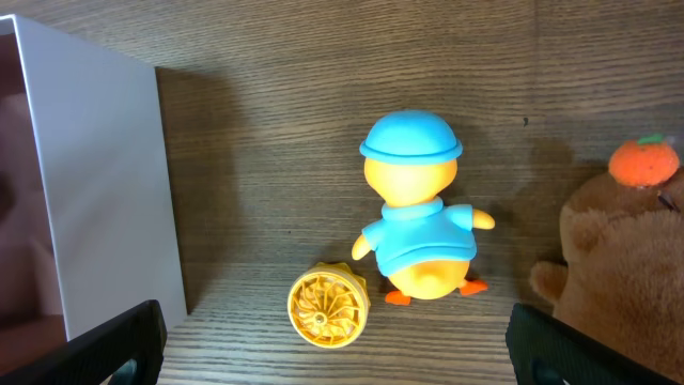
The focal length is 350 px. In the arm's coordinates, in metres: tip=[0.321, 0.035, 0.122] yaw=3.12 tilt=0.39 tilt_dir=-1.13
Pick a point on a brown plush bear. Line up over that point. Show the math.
Brown plush bear: at (613, 266)
Going straight down, the gripper lands at: (372, 239)
Gap right in the picture ≈ 0.106 m
Gap up in the picture ≈ -0.001 m
Picture right, in the arm's axes = (cos(yaw), sin(yaw)) = (cos(3.12), sin(3.12)) = (-1.000, 0.022)
Picture up, in the arm's axes = (-sin(yaw), cos(yaw)) = (-0.022, -1.000)
Move = gap right · picture right + gap up · picture up = 0.106 · (-1.000, 0.022) + (-0.001) · (-0.022, -1.000) = (-0.106, 0.003) m
Goal = tip + move = (0.321, 0.035) + (-0.106, 0.003) = (0.215, 0.038) m
Length of the move = √((-0.106)² + 0.003²) = 0.106 m
Already lined up (within 0.02 m)? 0.106 ≥ 0.02, so no
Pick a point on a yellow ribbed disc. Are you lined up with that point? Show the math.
Yellow ribbed disc: at (327, 306)
Going straight down, the gripper lands at: (372, 239)
Gap right in the picture ≈ -0.028 m
Gap up in the picture ≈ -0.045 m
Picture right, in the arm's axes = (cos(yaw), sin(yaw)) = (cos(3.12), sin(3.12)) = (-1.000, 0.022)
Picture up, in the arm's axes = (-sin(yaw), cos(yaw)) = (-0.022, -1.000)
Move = gap right · picture right + gap up · picture up = -0.028 · (-1.000, 0.022) + (-0.045) · (-0.022, -1.000) = (0.029, 0.044) m
Goal = tip + move = (0.321, 0.035) + (0.029, 0.044) = (0.350, 0.079) m
Length of the move = √(0.029² + 0.044²) = 0.053 m
Lined up (within 0.02 m)? 0.053 ≥ 0.02, so no
